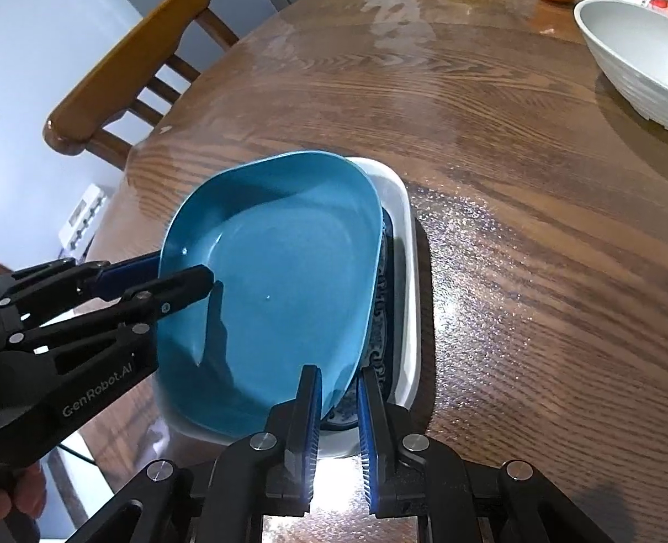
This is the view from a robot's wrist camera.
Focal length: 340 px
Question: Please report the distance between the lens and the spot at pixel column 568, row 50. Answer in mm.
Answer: 190 mm

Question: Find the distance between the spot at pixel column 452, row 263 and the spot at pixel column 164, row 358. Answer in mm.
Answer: 156 mm

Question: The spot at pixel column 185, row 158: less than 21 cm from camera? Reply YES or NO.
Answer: NO

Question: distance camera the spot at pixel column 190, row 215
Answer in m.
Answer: 0.180 m

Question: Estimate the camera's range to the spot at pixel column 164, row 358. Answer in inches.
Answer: 6.4 in

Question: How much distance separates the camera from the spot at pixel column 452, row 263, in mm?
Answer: 158 mm

